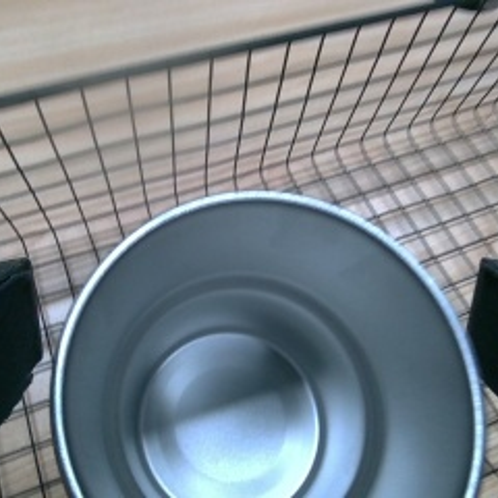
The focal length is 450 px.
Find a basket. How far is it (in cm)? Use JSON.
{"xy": [445, 117], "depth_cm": 22.3}
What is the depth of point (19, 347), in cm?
7.9
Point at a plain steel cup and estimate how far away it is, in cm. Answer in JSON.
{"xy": [270, 407], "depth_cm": 14.8}
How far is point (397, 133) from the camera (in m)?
0.217
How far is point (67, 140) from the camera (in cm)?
20.7
